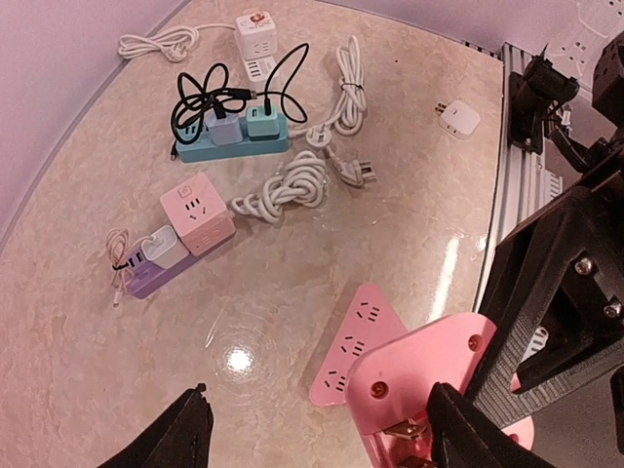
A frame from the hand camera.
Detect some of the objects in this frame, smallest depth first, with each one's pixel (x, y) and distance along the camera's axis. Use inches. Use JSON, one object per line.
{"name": "white power adapter", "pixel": [164, 248], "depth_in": 13.8}
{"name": "light blue cube", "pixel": [260, 126], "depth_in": 16.6}
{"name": "white plug", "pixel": [319, 136], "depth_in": 17.3}
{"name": "white plug", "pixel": [355, 174], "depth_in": 17.4}
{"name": "white power adapter", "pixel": [255, 34], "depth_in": 18.3}
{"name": "white power adapter", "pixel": [457, 118], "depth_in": 19.6}

